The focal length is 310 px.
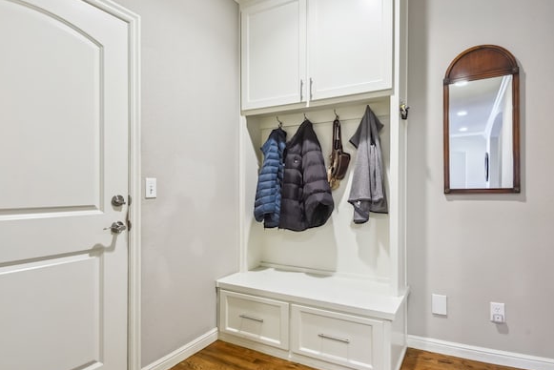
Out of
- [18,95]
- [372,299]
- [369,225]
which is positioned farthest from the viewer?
[369,225]

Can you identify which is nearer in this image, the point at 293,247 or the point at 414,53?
the point at 414,53

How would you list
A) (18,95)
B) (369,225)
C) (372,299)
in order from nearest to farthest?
(18,95), (372,299), (369,225)

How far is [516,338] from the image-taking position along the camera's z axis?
181 cm

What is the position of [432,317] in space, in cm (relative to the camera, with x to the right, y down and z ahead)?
(105, 89, 202)

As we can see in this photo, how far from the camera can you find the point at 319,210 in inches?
86.4

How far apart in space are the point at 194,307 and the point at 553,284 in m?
2.19

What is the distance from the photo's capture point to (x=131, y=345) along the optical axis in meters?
1.63

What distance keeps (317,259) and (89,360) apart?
5.00 feet

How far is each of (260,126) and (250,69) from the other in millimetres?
464

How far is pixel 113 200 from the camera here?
1.57 m

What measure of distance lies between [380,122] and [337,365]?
1576 mm

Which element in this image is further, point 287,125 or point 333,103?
point 287,125

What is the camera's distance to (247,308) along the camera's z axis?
2.10 m

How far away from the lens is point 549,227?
1.74 metres

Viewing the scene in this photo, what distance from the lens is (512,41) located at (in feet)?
5.98

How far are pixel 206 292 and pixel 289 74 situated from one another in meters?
1.63

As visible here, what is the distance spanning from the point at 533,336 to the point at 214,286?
203 cm

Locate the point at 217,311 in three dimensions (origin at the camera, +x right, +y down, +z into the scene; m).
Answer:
(-0.42, 0.91, 2.21)

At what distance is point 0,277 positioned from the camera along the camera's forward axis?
1.21 meters

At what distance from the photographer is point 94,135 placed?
150cm

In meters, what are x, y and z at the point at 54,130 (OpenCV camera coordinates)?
(-0.97, -0.24, 1.36)
